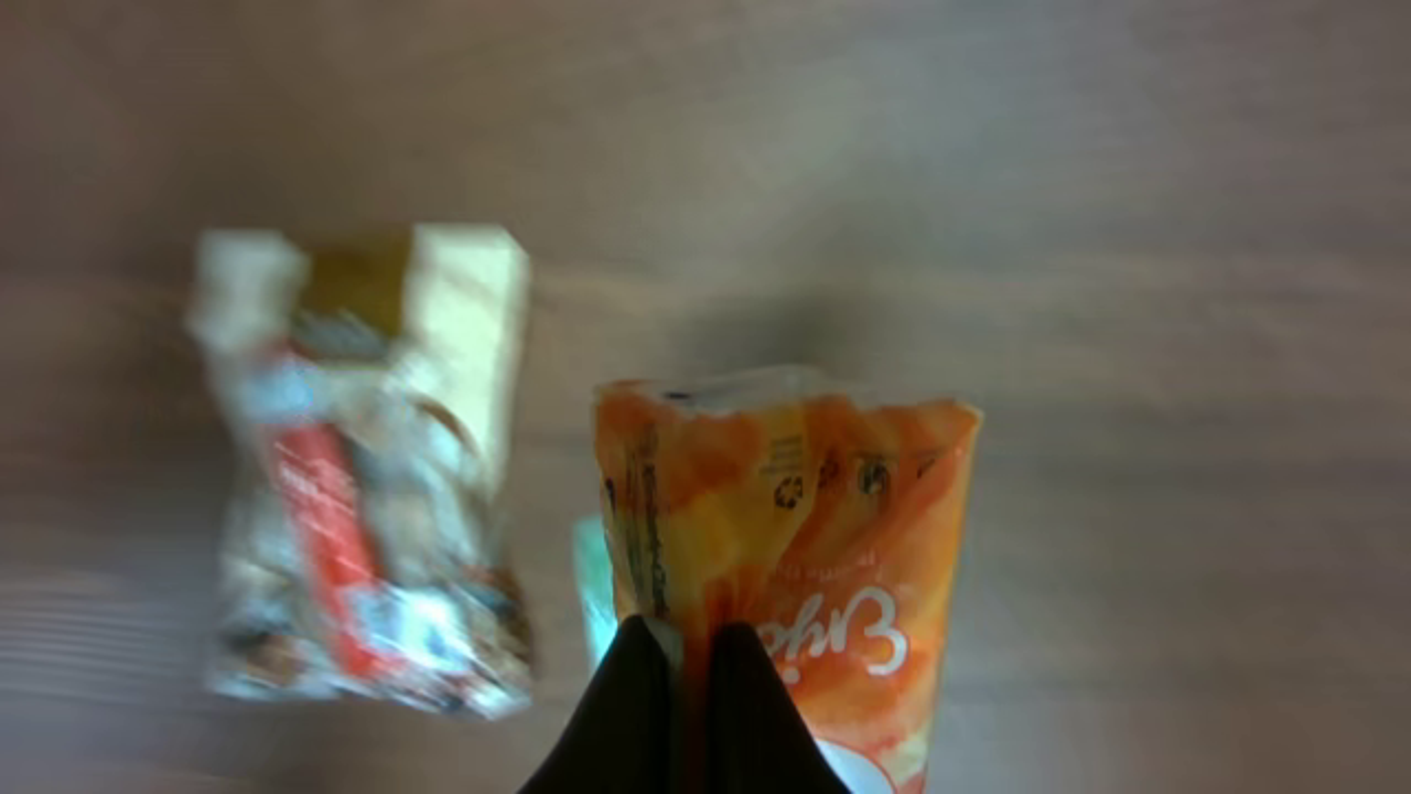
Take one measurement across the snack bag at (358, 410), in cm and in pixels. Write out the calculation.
Actual size ≈ 21.0 cm
Edges: (357, 241), (360, 691)
Size in the image = √((360 − 357)² + (691 − 241)²) = 450 px
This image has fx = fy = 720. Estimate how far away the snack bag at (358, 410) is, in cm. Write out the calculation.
Distance from the camera = focal length × actual size ÷ size in the image = 720 × 21.0 ÷ 450 = 33.6 cm
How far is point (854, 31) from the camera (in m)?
0.27
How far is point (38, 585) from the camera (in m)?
0.41
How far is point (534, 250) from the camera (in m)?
0.31
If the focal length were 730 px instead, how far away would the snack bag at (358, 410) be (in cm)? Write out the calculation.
Distance from the camera = focal length × actual size ÷ size in the image = 730 × 21.0 ÷ 450 = 34.1 cm
